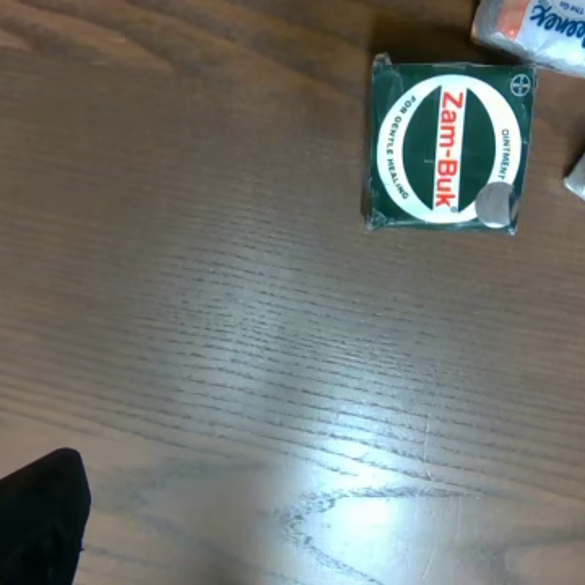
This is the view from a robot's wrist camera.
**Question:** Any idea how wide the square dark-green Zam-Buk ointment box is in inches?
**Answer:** 2.3

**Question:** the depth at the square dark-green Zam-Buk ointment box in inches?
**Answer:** 7.9

